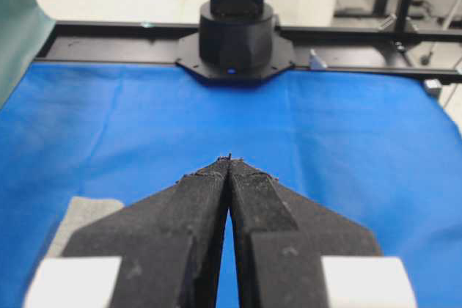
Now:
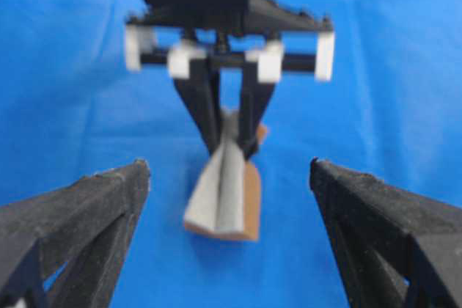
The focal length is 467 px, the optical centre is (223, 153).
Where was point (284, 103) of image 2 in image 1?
hidden
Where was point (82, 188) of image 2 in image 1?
on the gripper
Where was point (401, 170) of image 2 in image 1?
hidden
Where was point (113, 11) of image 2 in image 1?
[106, 126]
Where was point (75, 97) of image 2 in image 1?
[66, 182]
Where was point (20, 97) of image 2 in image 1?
[19, 178]
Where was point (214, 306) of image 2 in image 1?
out of view
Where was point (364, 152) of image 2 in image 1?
hidden
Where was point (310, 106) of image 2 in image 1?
hidden
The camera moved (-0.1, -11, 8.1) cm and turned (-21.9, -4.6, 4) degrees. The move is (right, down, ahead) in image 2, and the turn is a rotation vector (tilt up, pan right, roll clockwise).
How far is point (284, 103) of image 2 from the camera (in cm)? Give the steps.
In image 1: hidden, so can't triangulate
Depth ≈ 43.1 cm
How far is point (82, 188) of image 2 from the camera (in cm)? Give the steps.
In image 1: it moves with the camera, so can't triangulate
Depth ≈ 12.7 cm
